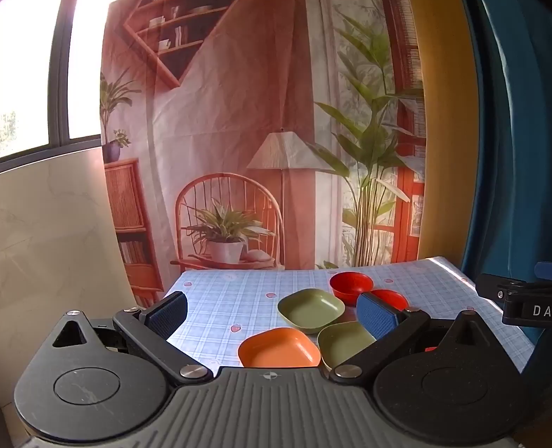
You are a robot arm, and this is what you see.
The real-world distance between the spot at pixel (x=173, y=44) and the orange plate at (x=279, y=348) is approximately 37.2in.
Of the orange plate at (x=279, y=348) and the red bowl at (x=351, y=284), the camera is farther from the red bowl.
Measured in 3D, the distance from the spot at pixel (x=188, y=151) to the green plate at (x=341, y=340) is 28.2in.
The camera is separated from the green plate at (x=341, y=340) by 19.7in.
The distance between the camera and the checked tablecloth at (x=219, y=296) comes out to 27.6in.
The distance between the camera and the spot at pixel (x=173, y=44) comes out to 27.1in.
